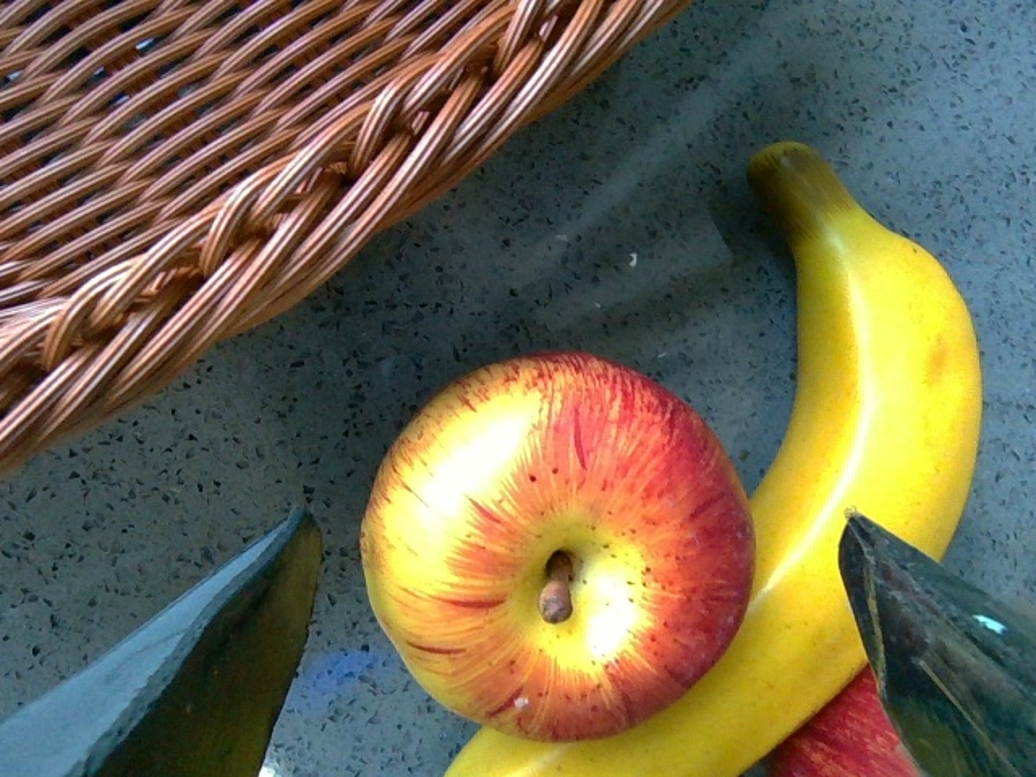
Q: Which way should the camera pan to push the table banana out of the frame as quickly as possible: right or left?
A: left
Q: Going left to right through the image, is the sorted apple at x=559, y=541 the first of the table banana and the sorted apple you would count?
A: yes
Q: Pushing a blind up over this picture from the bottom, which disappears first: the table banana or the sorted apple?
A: the sorted apple
